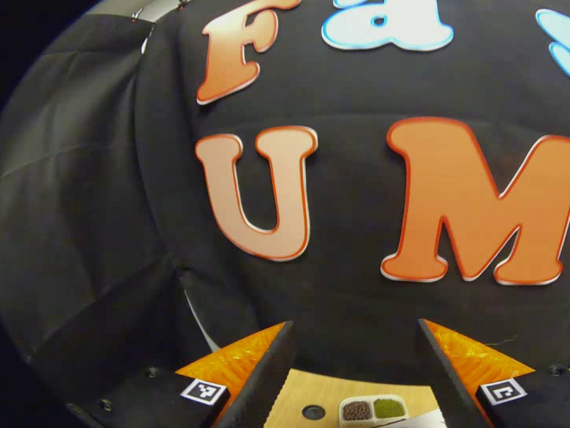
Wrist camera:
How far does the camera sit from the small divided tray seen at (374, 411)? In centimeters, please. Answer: 39.1cm.
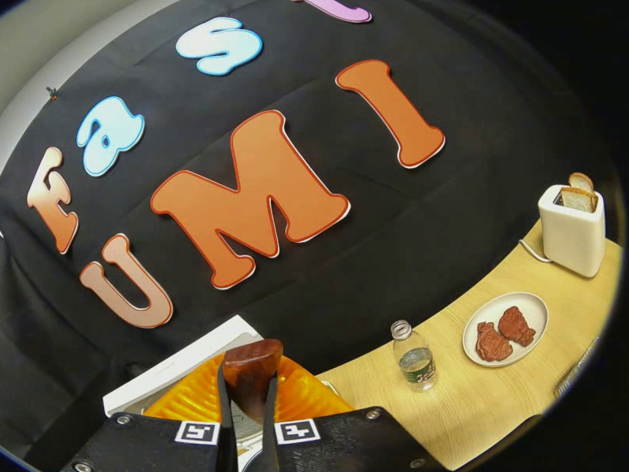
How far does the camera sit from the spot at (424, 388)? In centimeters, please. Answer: 37.7cm.
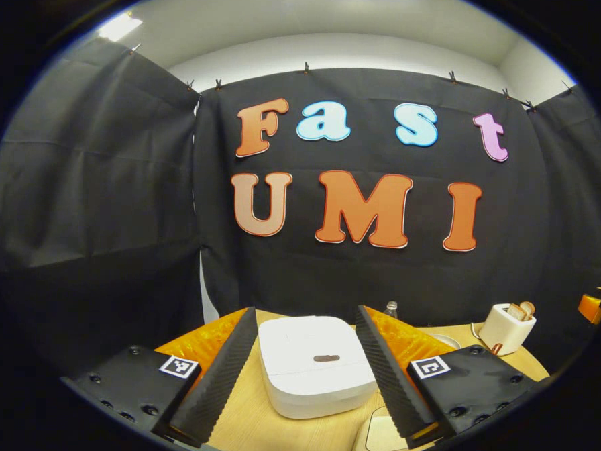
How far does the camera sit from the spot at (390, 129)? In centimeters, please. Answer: 72.8cm.
